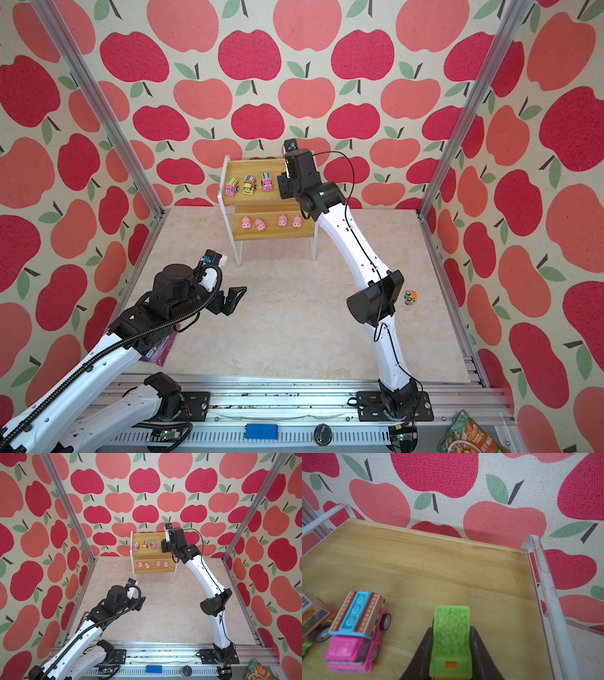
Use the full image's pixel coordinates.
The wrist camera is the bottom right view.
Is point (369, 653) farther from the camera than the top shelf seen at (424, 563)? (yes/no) No.
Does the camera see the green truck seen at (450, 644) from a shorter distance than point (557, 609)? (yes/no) Yes.
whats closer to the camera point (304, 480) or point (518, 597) point (518, 597)
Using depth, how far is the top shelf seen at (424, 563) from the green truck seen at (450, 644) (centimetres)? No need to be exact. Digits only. 10
